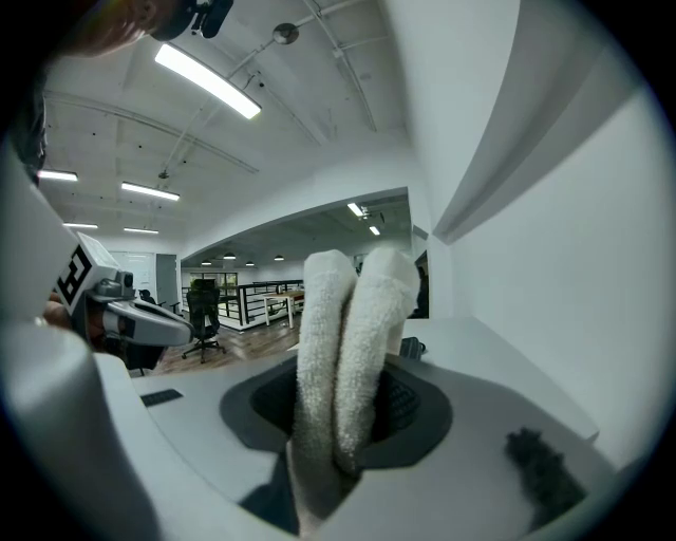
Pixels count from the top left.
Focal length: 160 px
What's the camera's distance to the spot at (444, 258)? -> about 150 cm
What's the additional depth of the spot at (269, 297) compared with the spot at (262, 146)? -> about 124 cm
Between the spot at (418, 324) and the spot at (284, 161), which is at greater depth? -> the spot at (284, 161)
How far does the spot at (314, 204) lie from the point of view of this shot? -> about 224 cm
Camera-to-spot at (237, 349) range? -> about 220 cm
